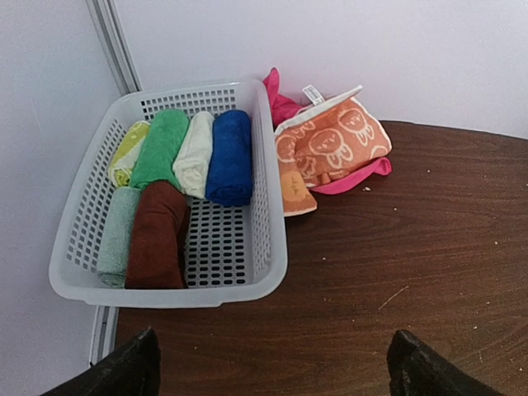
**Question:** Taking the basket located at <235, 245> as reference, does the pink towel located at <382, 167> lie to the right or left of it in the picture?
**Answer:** right

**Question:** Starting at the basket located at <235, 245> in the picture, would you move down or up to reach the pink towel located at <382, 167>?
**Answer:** up

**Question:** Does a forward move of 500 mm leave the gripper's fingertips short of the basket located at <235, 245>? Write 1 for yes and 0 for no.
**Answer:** 0

